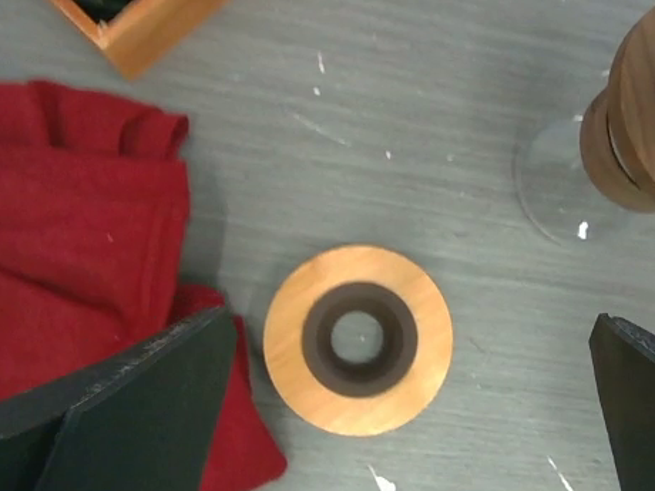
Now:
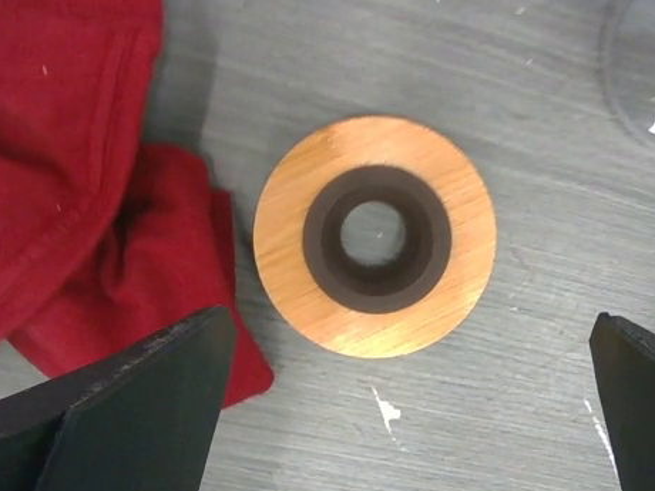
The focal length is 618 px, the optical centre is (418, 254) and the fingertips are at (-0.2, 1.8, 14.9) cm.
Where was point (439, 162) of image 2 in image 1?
[401, 275]
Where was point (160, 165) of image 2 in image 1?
[189, 300]
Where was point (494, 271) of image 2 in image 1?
[455, 355]
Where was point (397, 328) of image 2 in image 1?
[382, 408]
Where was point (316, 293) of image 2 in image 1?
[316, 387]
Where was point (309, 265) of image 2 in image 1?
[309, 364]
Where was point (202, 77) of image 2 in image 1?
[217, 232]
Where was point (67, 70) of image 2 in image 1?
[125, 236]
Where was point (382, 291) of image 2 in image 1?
[367, 379]
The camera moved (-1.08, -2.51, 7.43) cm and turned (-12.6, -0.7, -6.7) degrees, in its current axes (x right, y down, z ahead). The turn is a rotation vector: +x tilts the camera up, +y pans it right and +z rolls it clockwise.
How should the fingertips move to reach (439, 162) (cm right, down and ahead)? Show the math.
In image 1: (401, 275)
Lens distortion: small
With the camera's turn undone = (401, 275) rotated by (12.6, 0.7, 6.7) degrees = (414, 136)
Parallax in y = 136 - 162 = -26 px
Pixels from centre = 136 - 254 = -118 px
Depth = (focal length * move down - pixels from centre * move ahead) / parallax = (618 * (-2.51) - (-118) * 7.43) / (-26) = (-1551.18 - (-876.74)) / (-26) = -674.44 / (-26) = 25.9 cm
Right of the camera = (x - centre x) * depth / focal length = (439 - 418) * 25.9 / 618 = 0.9 cm
Down from the camera = (y - centre y) * depth / focal length = (162 - 254) * 25.9 / 618 = -3.9 cm
Offset = (right, down, depth) - fingertips = (0.9, -3.9, 25.9) - (-0.2, 1.8, 14.9) = (1.1, -5.7, 11.0) cm
Between the fingers? no
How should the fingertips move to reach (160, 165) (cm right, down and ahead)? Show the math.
In image 1: (189, 300)
Lens distortion: small
With the camera's turn undone = (189, 300) rotated by (12.6, 0.7, 6.7) degrees = (199, 137)
Parallax in x = 199 - 160 = 39 px
Pixels from centre = 199 - 418 = -219 px
Depth = (focal length * move right - pixels from centre * move ahead) / parallax = (618 * (-1.08) - (-219) * 7.43) / 39 = (-667.44 - (-1627.17)) / 39 = 959.73 / 39 = 24.6 cm
Right of the camera = (x - centre x) * depth / focal length = (160 - 418) * 24.6 / 618 = -10.3 cm
Down from the camera = (y - centre y) * depth / focal length = (165 - 254) * 24.6 / 618 = -3.5 cm
Offset = (right, down, depth) - fingertips = (-10.3, -3.5, 24.6) - (-0.2, 1.8, 14.9) = (-10.1, -5.3, 9.7) cm
Between the fingers? no
